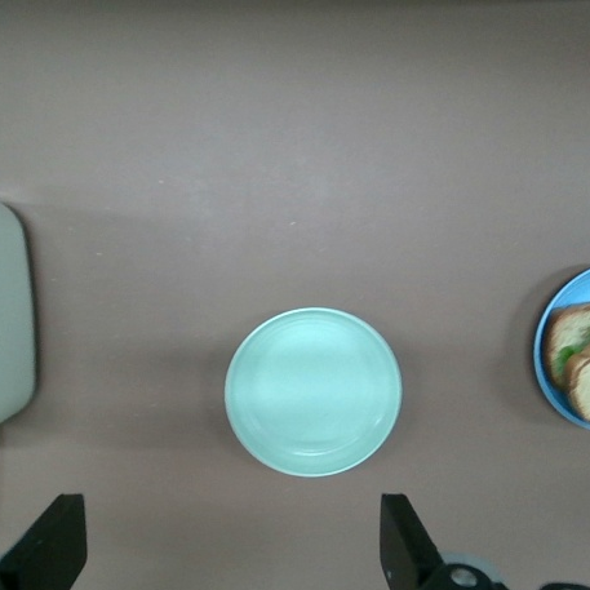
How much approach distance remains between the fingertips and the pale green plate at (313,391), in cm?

42.3 cm or so.

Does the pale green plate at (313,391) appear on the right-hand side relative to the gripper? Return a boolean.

True

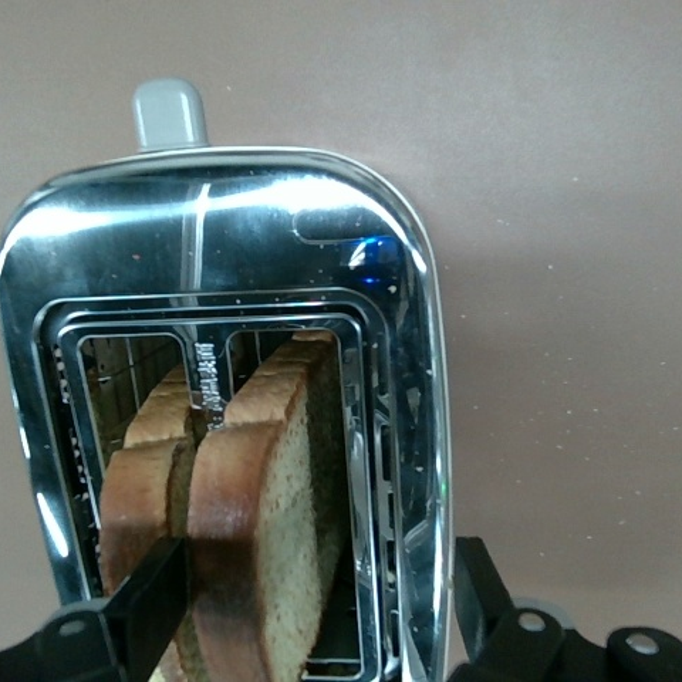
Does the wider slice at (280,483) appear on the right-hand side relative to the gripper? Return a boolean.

False

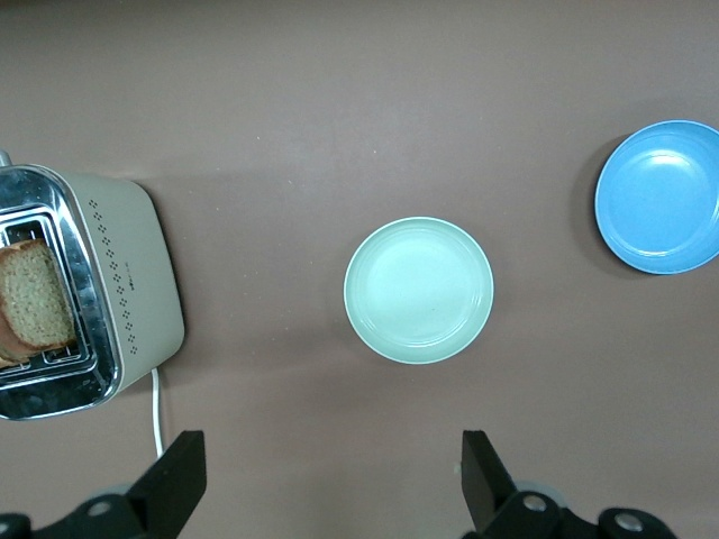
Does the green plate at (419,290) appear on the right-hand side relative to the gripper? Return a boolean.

True

